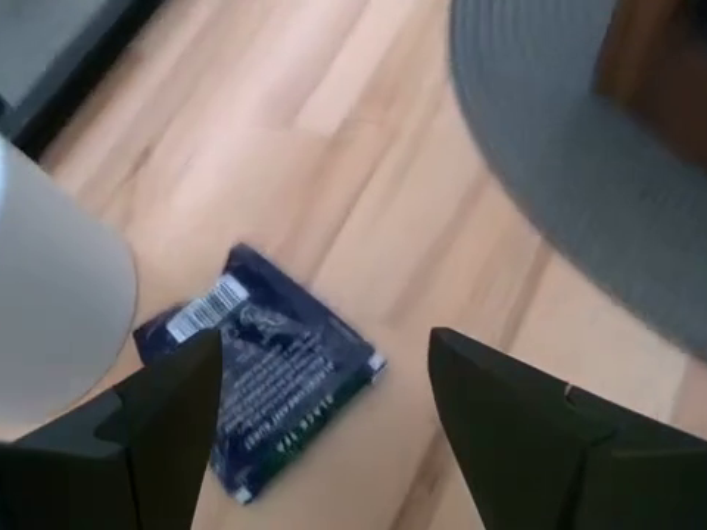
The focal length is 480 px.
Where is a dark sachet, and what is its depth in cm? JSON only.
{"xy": [299, 361], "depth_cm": 15.9}
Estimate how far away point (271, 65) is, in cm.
24.0
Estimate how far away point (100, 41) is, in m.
0.272
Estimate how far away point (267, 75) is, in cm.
23.8
